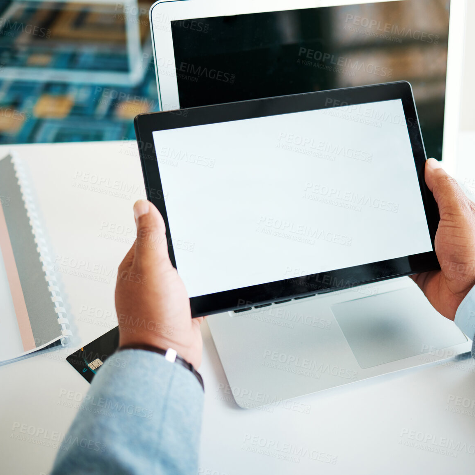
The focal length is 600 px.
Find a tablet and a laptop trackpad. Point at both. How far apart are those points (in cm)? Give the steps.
Tablet: pixel (290, 194), depth ~ 50.7 cm
Laptop trackpad: pixel (394, 327), depth ~ 54.0 cm
Offset across the image ~ 14.9 cm
Depth offset = 54.0 - 50.7 = 3.3 cm
Distance = sqrt(offset across the image**2 + depth offset**2) = sqrt(14.9**2 + 3.3**2) = 15.3 cm
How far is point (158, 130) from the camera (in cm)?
47.9
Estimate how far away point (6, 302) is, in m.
0.54
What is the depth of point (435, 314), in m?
0.56
